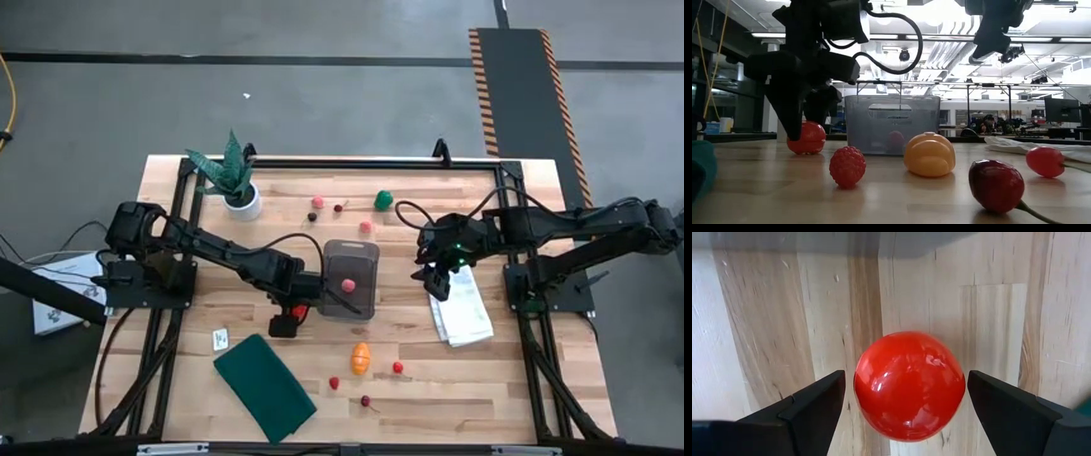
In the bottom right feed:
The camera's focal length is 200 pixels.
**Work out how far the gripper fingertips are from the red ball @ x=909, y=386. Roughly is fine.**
The red ball @ x=909, y=386 is 0.02 meters away.

